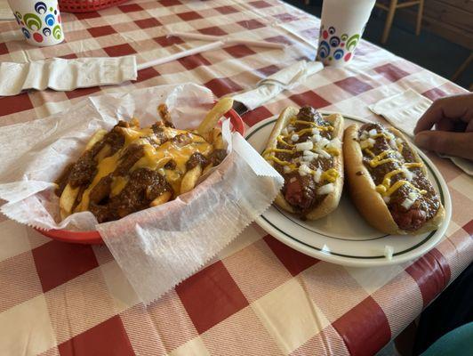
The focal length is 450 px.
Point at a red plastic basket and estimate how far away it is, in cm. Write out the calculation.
Pixel: (93, 233)
Opposite edges: (60, 240), (241, 119)
Apparent size = √((241 - 60)² + (240 - 119)²) = 218 px
Actual size ≈ 20.9 cm
Distance from the camera = focal length × actual size / apparent size = 450 × 20.9 / 218 = 43.1 cm
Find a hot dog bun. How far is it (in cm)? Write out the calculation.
Pixel: (336, 165)
Opposite edges: (295, 108), (324, 215)
Apparent size = √((324 - 295)² + (215 - 108)²) = 111 px
Actual size ≈ 12.8 cm
Distance from the camera = focal length × actual size / apparent size = 450 × 12.8 / 111 = 51.9 cm
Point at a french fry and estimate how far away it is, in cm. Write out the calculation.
Pixel: (214, 115)
Opposite edges: (199, 133), (230, 98)
Apparent size = √((230 - 199)² + (133 - 98)²) = 47 px
Actual size ≈ 5.8 cm
Distance from the camera = focal length × actual size / apparent size = 450 × 5.8 / 47 = 55.5 cm
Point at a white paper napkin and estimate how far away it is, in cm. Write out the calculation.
Pixel: (277, 83)
Opposite edges: (240, 101), (320, 62)
Apparent size = √((320 - 240)² + (101 - 62)²) = 89 px
Actual size ≈ 15.0 cm
Distance from the camera = focal length × actual size / apparent size = 450 × 15.0 / 89 = 75.8 cm
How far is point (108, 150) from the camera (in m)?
0.511
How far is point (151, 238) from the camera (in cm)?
43.4
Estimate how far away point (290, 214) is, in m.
0.510
